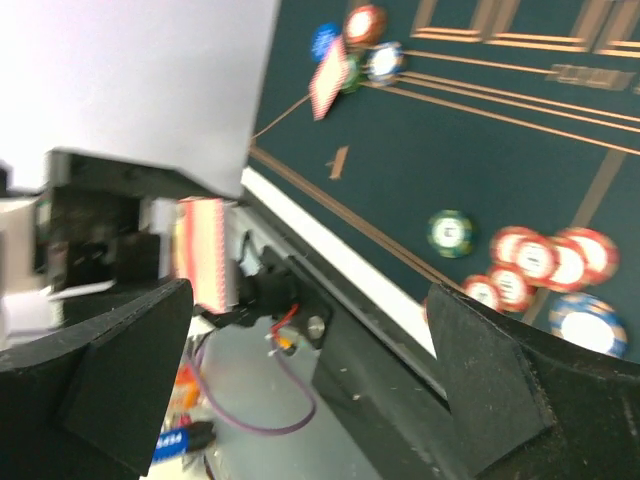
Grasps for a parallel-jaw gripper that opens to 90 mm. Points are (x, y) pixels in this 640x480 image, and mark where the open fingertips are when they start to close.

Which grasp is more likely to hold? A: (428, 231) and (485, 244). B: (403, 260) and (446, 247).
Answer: A

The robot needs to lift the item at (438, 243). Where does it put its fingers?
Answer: [[455, 268], [456, 200]]

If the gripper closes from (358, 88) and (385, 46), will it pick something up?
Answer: No

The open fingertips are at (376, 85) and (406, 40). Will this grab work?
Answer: Yes

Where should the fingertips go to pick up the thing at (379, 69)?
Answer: [[380, 95], [403, 35]]

